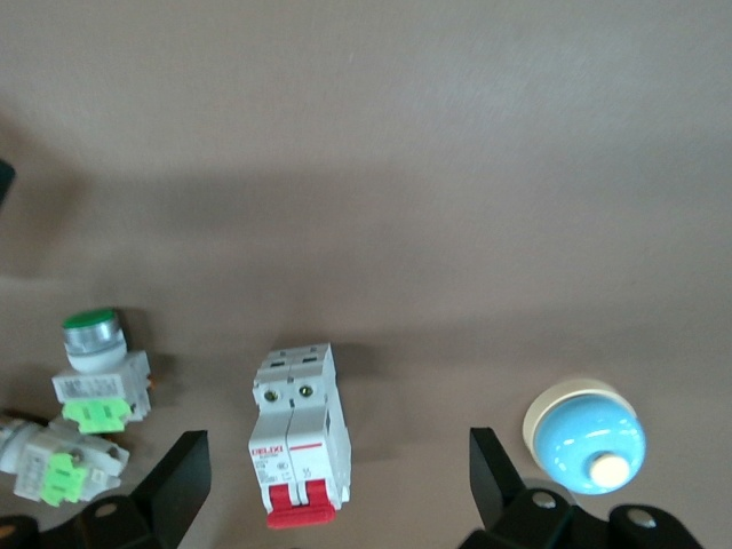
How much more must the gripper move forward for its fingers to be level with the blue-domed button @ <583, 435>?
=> 7.0 centimetres
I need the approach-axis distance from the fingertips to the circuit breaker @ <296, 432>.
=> 3.9 centimetres
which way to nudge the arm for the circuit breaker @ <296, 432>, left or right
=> Left
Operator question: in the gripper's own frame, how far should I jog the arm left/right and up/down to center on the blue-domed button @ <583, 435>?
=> Right 12.8 centimetres, then down 3.5 centimetres
